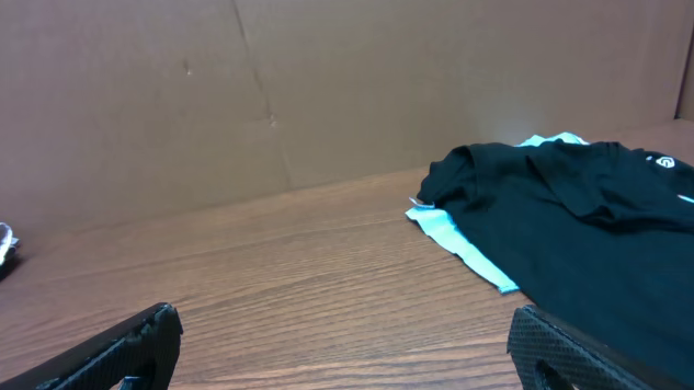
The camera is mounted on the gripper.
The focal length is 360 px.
| measured depth of point (x=323, y=172) (centimeters) | 62.7 |
| nearer the camera, point (x=660, y=346) or point (x=139, y=80) | point (x=660, y=346) |
| true distance point (x=470, y=240) to point (x=139, y=80) (centimeters) | 53.3 |
| Euclidean point (x=277, y=172)–point (x=471, y=65) (centimeters) | 36.3 |
